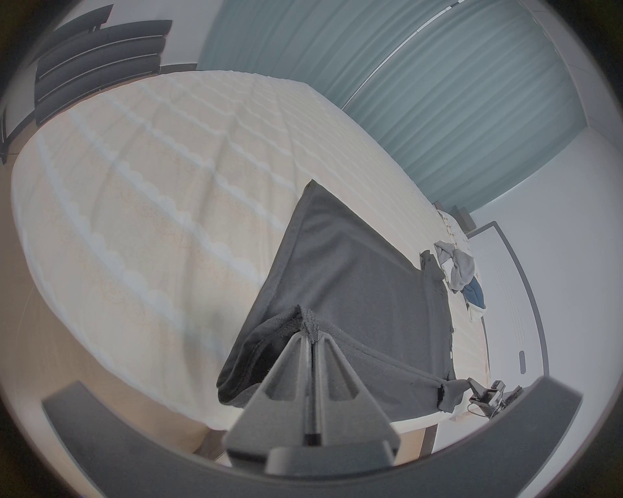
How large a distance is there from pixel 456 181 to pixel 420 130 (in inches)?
26.37

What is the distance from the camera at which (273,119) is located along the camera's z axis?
1.120 feet

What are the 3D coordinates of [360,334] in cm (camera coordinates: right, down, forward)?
(6.7, 11.5, 20.6)

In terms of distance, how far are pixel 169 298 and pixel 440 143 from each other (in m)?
1.92

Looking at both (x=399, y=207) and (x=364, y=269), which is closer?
(x=364, y=269)

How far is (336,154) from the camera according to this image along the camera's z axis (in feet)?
1.44

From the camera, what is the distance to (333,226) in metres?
0.27

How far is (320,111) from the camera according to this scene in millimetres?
599

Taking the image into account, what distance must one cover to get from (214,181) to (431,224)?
1029 mm

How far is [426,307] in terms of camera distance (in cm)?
35.5

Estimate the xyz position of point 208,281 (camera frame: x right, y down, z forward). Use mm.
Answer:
(-94, 30, 139)

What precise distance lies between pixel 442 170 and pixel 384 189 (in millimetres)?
1418

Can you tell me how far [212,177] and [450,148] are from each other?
189.1cm

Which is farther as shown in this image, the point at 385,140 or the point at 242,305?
the point at 385,140

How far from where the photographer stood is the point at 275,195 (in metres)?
0.23

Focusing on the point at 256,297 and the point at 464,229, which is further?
the point at 464,229

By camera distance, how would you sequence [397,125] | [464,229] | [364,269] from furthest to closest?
[464,229], [397,125], [364,269]

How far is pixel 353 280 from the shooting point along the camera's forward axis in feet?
0.79

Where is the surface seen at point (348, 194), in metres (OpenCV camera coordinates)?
(0.084, -0.124, 0.362)

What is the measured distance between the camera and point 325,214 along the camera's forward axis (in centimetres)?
27.1

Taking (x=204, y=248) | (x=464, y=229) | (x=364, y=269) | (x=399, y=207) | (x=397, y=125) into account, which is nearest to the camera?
(x=204, y=248)

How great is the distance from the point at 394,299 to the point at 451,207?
79.94 inches

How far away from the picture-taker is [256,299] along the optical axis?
0.519 feet
